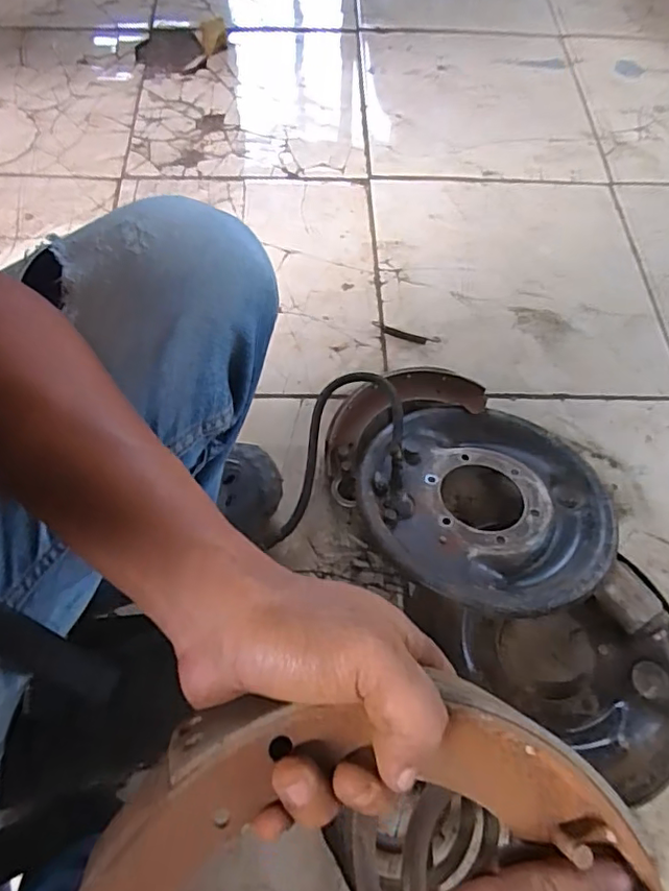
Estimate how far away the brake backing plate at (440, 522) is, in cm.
66.8
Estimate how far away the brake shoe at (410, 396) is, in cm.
76.4
